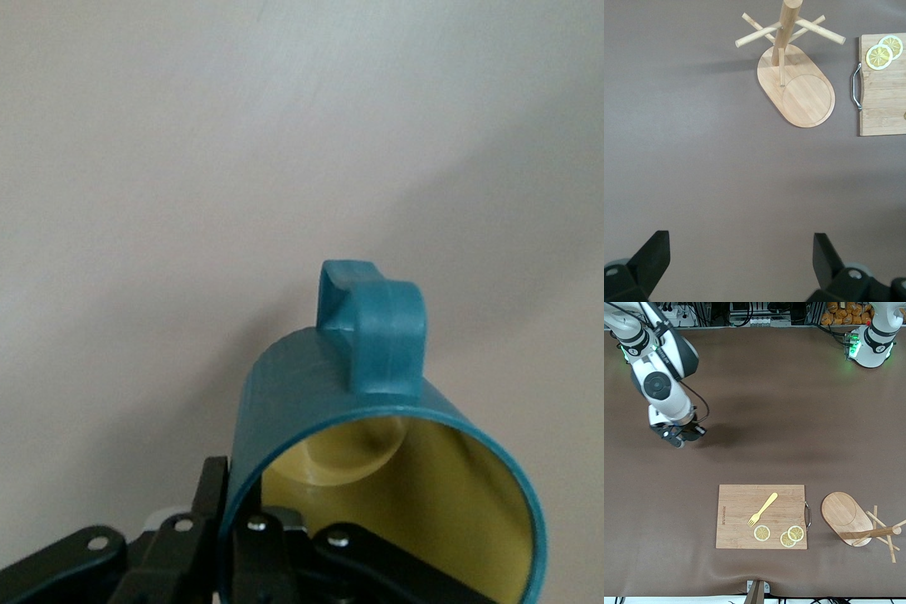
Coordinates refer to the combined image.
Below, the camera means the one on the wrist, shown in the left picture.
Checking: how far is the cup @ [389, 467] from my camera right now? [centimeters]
19.6 centimeters
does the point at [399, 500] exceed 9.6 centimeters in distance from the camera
yes
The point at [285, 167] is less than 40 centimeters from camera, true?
yes
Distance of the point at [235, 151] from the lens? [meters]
0.263 meters
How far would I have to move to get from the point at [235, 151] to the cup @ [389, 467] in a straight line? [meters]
0.177 meters
